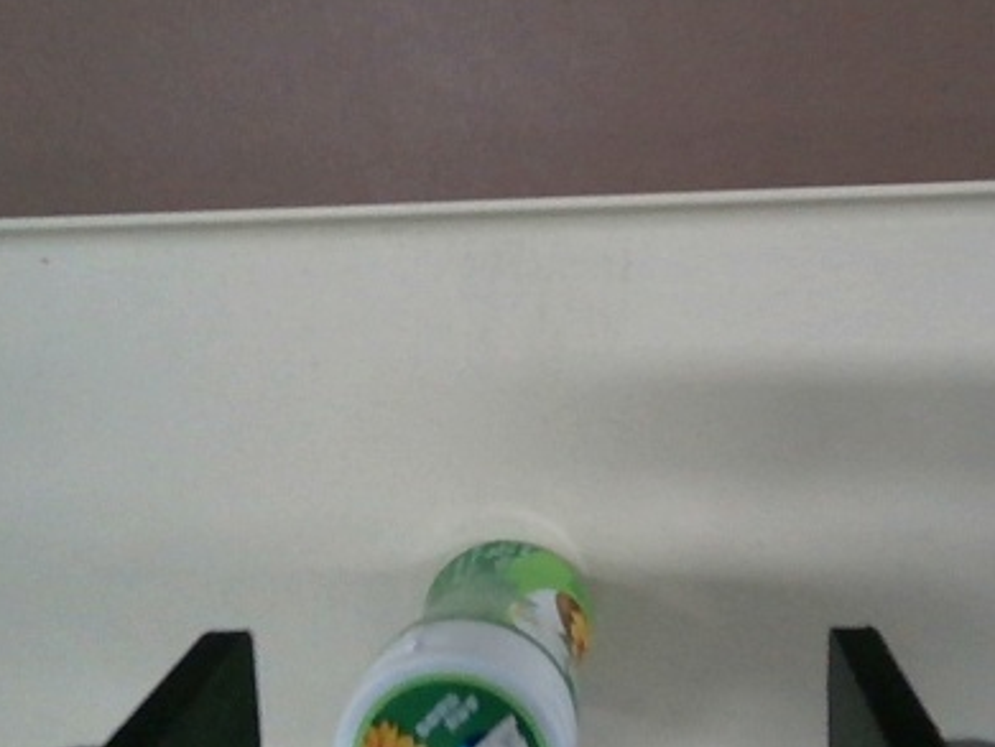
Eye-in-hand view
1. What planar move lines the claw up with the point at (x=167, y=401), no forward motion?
left by 12.9 cm and up by 0.2 cm
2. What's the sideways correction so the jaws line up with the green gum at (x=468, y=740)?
left by 2.2 cm
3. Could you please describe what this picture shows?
A green and white container with a label on its lid stands on a pale surface between two dark gripper fingers, with a brown area beyond the surface's edge.
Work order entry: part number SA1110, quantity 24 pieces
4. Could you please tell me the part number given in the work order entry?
The part number is SA1110.
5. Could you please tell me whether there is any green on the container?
Yes, the container has green on it.
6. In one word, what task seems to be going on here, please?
Grasping
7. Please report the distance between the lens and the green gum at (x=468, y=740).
22.1 cm
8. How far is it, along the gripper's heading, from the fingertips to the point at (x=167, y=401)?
15.1 cm
